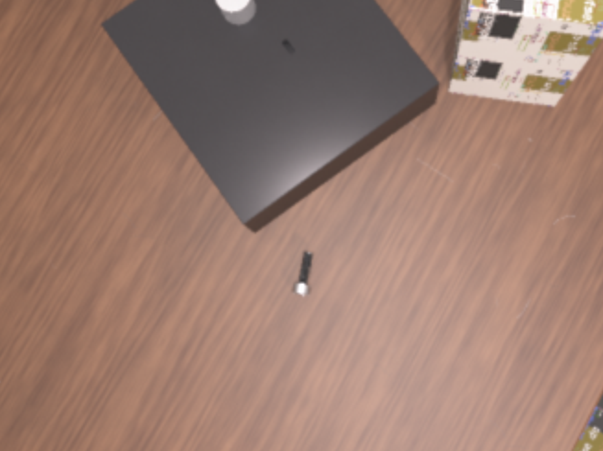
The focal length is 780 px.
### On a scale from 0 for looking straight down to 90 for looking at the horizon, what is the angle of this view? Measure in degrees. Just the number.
11

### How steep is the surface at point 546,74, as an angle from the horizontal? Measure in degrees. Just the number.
90

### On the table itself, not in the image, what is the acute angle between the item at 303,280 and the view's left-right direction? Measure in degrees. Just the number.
79

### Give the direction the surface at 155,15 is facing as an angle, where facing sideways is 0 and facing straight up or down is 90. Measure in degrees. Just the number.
90

